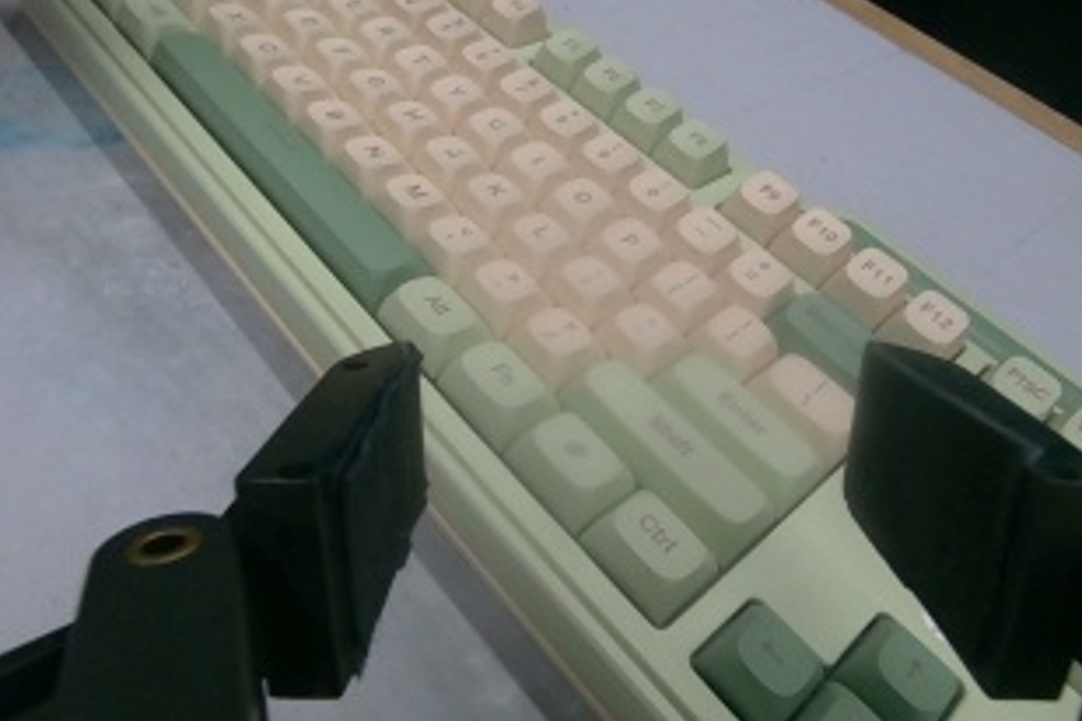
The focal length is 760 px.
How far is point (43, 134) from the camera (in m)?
0.220
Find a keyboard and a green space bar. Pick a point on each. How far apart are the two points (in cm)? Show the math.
Keyboard: at (456, 190), depth ≈ 20.1 cm
Green space bar: at (348, 232), depth ≈ 18.1 cm
Difference across the image ≈ 2.7 cm
Depth difference = 20.1 - 18.1 = 2.0 cm
Straight-line distance = √(difference across the image² + depth difference²) = √(2.7² + 2.0²) = 3.4 cm
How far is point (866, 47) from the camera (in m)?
0.404
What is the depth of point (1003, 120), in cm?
37.9
